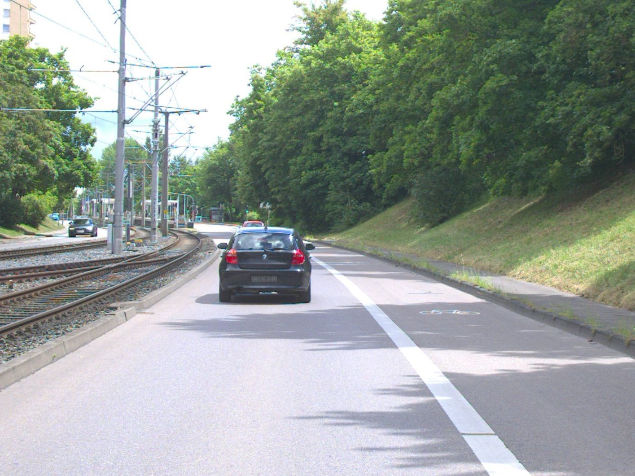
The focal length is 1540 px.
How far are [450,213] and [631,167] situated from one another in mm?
21343

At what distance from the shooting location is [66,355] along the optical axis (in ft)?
53.5

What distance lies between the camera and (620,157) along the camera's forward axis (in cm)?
5336

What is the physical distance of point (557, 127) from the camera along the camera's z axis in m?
49.1

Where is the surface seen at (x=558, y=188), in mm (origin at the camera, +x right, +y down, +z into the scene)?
(9232, -1896, 58620)

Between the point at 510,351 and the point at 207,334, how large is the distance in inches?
186

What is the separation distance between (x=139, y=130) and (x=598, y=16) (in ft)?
82.2

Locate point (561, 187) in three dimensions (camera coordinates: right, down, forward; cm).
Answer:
(840, -172, 5279)

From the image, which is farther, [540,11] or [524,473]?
[540,11]

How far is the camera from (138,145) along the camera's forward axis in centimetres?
6308

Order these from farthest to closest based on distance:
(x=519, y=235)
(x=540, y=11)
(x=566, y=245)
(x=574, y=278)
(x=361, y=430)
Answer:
(x=540, y=11)
(x=519, y=235)
(x=566, y=245)
(x=574, y=278)
(x=361, y=430)

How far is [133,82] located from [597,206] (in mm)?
22764

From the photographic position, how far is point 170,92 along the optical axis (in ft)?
206

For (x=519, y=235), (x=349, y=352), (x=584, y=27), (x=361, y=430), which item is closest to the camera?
(x=361, y=430)

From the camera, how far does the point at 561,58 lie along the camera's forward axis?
49.7 meters

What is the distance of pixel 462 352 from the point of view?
18.0 meters

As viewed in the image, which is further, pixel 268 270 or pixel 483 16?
pixel 483 16

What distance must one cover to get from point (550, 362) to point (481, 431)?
5605 millimetres

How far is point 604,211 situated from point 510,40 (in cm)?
1112

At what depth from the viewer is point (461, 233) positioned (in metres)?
63.7

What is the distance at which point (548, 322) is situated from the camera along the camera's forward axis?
2357cm

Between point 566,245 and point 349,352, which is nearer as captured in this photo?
point 349,352

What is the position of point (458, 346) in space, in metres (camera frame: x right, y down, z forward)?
(1.74, 1.32, 18.85)
